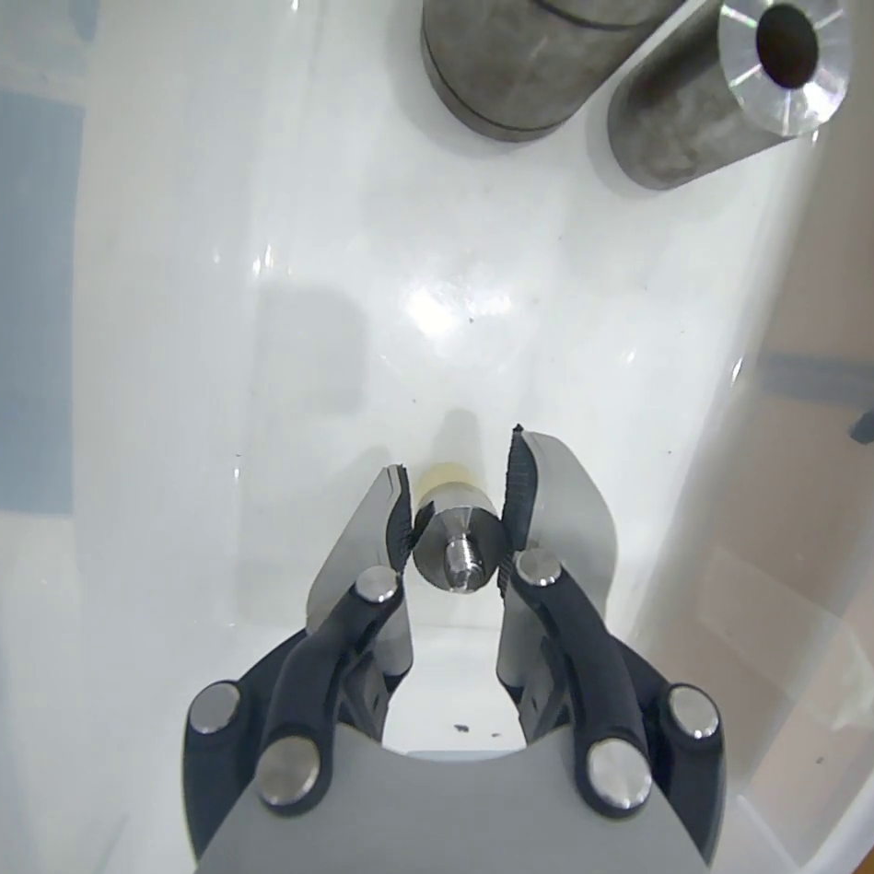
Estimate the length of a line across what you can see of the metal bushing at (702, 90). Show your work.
Real size ≈ 6.2 cm
Opposite edges: (608, 128), (849, 32)
Apparent size = √((849 − 608)² + (128 − 32)²) = 259 px
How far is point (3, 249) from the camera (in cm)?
11.2
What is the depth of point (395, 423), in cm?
15.0
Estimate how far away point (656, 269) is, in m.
0.150
